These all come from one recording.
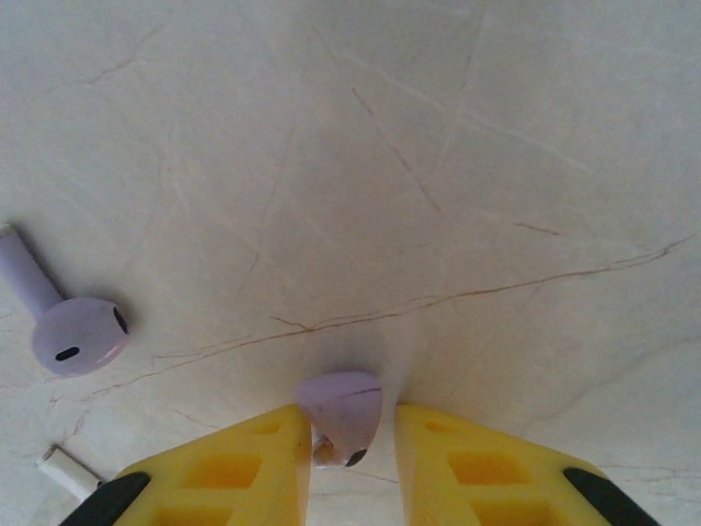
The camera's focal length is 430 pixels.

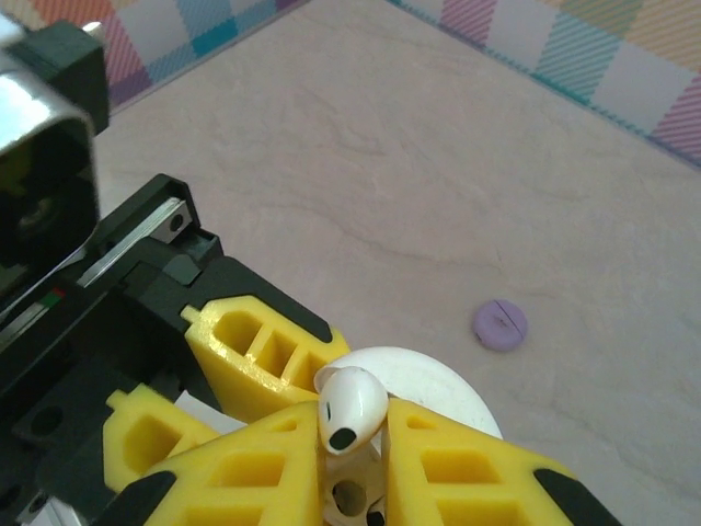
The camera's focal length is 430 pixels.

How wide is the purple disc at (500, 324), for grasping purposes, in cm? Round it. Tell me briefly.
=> Best guess: 5 cm.
